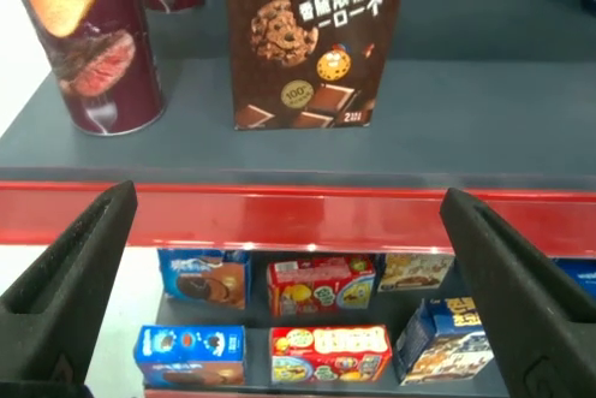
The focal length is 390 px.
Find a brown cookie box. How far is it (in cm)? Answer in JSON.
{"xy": [308, 60], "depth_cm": 21.8}
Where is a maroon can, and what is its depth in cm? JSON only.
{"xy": [101, 60], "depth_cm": 21.3}
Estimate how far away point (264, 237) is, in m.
0.24
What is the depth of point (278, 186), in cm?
22.8
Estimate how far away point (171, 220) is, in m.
0.24
